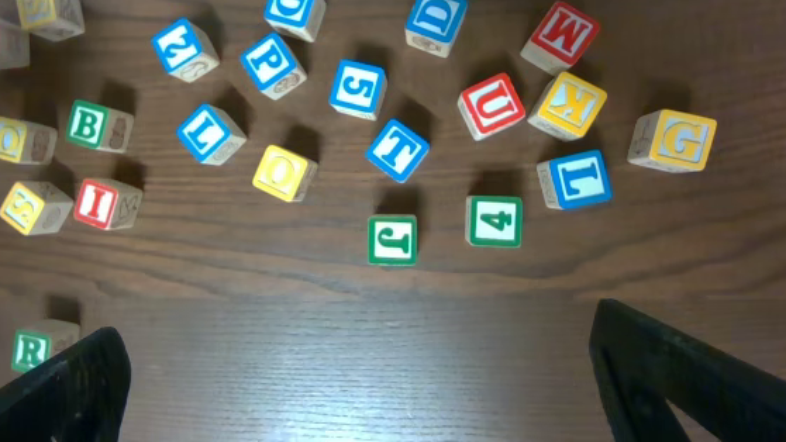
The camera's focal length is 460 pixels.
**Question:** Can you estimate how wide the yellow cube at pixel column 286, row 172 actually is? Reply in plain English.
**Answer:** In reality, the yellow cube at pixel column 286, row 172 is 3.5 centimetres wide.

